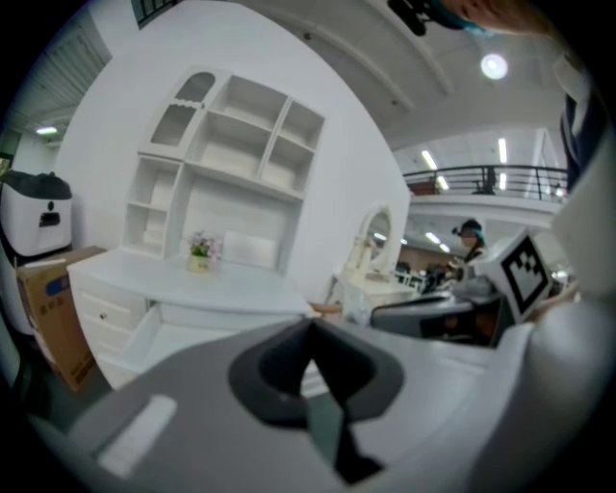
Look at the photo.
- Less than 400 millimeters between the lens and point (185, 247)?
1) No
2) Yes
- 1) No
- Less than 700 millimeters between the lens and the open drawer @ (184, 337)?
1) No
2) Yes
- 2) Yes
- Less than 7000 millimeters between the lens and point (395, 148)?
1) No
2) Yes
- 2) Yes
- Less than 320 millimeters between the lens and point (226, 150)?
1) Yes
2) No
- 2) No
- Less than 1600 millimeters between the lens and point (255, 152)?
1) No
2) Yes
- 2) Yes
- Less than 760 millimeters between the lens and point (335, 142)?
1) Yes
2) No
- 2) No
